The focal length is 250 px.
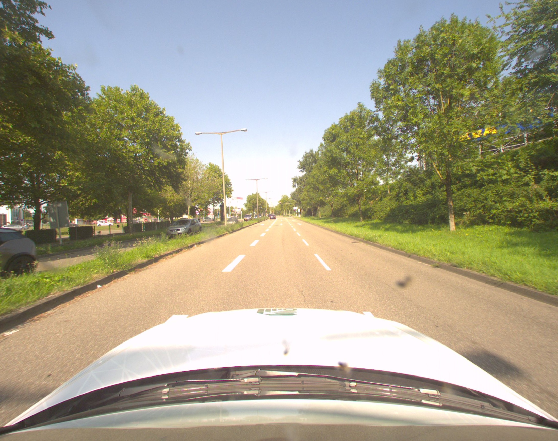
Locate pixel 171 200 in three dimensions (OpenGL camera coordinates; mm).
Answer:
(-21416, 3880, -48412)

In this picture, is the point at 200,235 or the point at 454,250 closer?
the point at 454,250

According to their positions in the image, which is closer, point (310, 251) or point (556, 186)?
point (310, 251)

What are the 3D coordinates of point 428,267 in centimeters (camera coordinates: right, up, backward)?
(429, -133, -722)

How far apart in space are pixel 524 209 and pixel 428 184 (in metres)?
11.7

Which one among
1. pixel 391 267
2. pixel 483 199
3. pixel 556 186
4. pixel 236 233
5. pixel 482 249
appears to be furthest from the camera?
pixel 236 233

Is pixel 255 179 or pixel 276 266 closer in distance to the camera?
pixel 276 266

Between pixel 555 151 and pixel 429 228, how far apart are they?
843 cm

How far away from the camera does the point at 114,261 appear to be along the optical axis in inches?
258

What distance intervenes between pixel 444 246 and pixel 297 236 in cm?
1072

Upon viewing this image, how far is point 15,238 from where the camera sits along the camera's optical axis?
6.69 m

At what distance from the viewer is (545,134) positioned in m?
14.9

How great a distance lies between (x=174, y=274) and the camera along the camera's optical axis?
6.74 metres

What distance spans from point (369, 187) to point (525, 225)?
47.2ft

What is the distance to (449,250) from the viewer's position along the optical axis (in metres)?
7.50

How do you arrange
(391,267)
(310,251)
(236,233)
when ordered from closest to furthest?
(391,267), (310,251), (236,233)

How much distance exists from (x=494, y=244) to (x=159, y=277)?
10537 mm

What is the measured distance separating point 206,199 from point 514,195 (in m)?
45.8

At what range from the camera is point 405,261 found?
8133 millimetres

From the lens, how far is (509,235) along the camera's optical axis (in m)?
9.93

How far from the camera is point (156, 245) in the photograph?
10.8 m

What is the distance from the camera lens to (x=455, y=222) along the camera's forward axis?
15414mm

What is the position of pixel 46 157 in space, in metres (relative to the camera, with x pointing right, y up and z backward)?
(-13.75, 3.69, -14.13)
